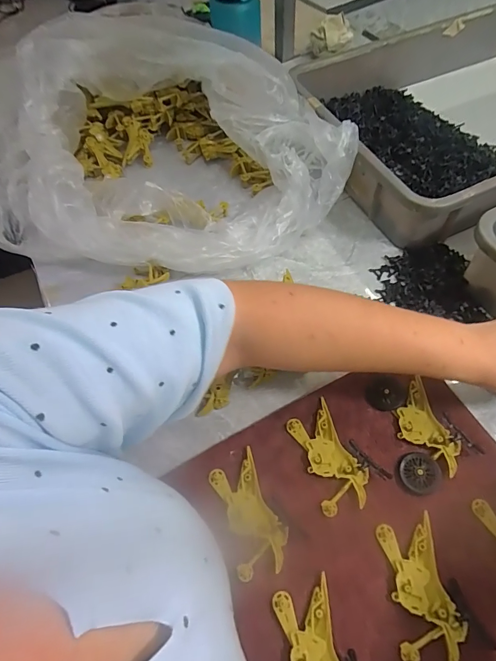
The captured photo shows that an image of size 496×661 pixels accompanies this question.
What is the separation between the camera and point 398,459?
38.7 cm

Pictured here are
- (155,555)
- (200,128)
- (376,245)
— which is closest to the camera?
(155,555)

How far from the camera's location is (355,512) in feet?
1.205

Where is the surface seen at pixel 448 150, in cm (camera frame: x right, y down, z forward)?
(31.2, -28.0, 59.0)

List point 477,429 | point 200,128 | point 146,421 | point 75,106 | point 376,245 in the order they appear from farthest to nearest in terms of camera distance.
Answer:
point 200,128
point 75,106
point 376,245
point 477,429
point 146,421

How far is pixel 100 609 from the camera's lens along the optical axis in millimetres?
213

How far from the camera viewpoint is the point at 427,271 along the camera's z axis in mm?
495

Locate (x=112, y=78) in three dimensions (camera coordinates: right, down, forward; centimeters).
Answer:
(-22.7, -42.3, 63.8)

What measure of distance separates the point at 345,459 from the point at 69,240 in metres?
0.436

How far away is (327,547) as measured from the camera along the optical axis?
1.154ft

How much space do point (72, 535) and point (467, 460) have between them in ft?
1.172

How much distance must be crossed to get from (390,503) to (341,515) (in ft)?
0.157

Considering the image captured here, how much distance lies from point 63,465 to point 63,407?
38mm

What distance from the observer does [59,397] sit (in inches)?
8.94

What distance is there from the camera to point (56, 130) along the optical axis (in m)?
0.598

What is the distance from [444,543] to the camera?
0.346 meters

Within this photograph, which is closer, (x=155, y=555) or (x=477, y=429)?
(x=155, y=555)

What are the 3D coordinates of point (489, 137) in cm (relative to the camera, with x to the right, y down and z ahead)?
(40.0, -32.0, 62.7)

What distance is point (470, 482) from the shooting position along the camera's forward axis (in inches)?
14.64

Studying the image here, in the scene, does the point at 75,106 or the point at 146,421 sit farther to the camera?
the point at 75,106

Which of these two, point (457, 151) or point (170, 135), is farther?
point (170, 135)

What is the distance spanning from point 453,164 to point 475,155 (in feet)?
0.155

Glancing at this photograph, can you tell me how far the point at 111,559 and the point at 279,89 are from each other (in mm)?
568
